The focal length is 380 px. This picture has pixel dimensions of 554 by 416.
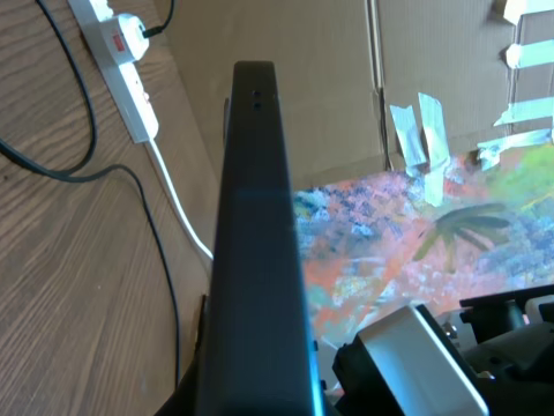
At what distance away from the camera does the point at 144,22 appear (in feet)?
2.16

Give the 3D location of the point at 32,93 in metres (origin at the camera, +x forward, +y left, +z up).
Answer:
(0.304, 0.207, 0.097)

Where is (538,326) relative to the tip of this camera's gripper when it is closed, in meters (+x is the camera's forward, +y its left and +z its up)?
(0.143, -0.168, -0.039)

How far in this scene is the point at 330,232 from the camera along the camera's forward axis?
1.11 metres

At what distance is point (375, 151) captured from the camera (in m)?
0.99

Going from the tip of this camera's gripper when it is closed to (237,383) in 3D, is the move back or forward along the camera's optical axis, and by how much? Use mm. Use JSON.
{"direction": "back", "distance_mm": 41}

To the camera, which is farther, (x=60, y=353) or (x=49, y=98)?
(x=49, y=98)

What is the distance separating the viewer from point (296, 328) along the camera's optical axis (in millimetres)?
61

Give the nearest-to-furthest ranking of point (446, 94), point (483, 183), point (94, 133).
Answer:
point (94, 133) → point (446, 94) → point (483, 183)

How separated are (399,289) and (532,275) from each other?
393 millimetres

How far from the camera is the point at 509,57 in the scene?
883 millimetres

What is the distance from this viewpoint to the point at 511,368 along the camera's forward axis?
0.689ft

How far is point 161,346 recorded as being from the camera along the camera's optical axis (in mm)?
81

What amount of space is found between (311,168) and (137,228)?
2.048 ft

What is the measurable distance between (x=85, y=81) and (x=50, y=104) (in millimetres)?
87

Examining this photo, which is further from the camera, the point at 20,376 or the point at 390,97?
the point at 390,97

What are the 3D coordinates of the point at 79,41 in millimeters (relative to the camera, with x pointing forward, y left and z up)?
(403, 220, 186)

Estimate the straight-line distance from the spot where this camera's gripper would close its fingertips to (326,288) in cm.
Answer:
115.8

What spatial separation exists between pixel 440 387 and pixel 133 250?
0.37m

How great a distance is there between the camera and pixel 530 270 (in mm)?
1168

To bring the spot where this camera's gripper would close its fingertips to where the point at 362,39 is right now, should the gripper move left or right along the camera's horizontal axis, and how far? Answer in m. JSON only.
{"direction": "right", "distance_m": 0.197}

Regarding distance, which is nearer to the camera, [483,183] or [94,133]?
[94,133]

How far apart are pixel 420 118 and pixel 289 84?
0.34 metres

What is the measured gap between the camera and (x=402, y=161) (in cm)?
100.2

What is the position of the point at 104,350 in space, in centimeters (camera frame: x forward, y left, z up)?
(32.5, 15.4, -12.7)

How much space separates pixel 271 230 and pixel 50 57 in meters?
0.37

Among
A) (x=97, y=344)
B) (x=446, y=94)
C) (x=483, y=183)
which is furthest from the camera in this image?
(x=483, y=183)
